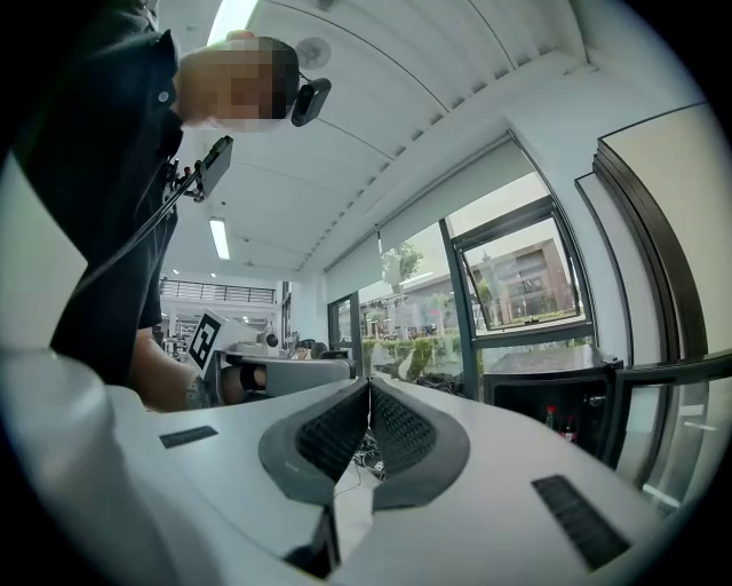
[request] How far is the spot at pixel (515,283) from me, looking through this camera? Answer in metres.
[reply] 1.093 m
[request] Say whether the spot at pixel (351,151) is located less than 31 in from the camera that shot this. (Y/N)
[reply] N
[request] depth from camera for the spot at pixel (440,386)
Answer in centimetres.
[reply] 130.7 cm
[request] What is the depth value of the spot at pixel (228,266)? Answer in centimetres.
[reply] 297.4 cm
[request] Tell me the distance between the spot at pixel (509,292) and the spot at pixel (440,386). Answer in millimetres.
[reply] 952 mm
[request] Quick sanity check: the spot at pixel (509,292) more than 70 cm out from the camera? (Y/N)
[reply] Y
